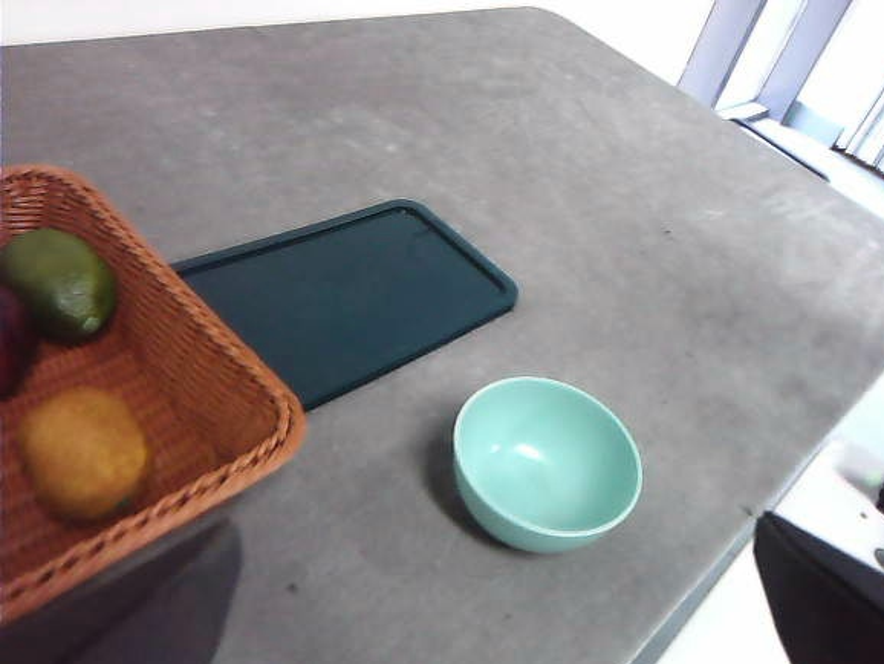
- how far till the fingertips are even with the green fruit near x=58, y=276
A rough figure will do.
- ~30cm.
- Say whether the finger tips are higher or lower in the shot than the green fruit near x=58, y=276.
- Lower.
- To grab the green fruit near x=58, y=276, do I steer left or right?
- Left.
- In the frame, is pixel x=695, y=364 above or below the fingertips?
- Above.
